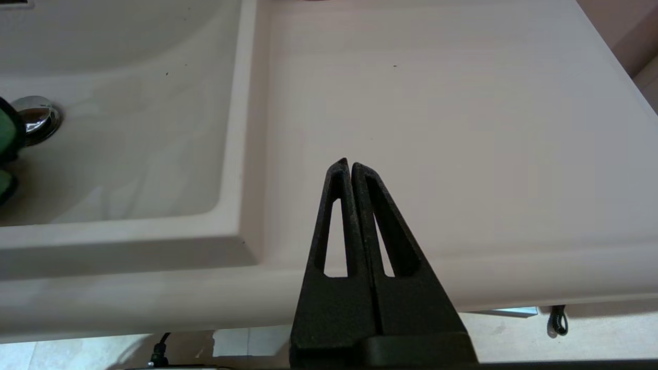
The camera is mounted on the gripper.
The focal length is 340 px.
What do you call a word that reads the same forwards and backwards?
A palindrome
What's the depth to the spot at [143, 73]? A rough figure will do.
approximately 0.41 m
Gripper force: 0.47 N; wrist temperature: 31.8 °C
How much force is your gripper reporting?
My gripper is reporting a force of 0.47 N.
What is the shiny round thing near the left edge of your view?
A chrome drain plug
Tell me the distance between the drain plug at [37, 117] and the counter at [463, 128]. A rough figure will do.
approximately 0.47 m
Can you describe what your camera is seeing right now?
I'm looking down at a pale countertop with a raised white sink on the left, which has a metal drain and something green and black at its edge. My black gripper fingers reach in from the bottom, and below the counter's front edge I can see a light floor with some dark cable ends.
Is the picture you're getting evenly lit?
No, the light is fairly dim and uneven, with soft shadows in places.
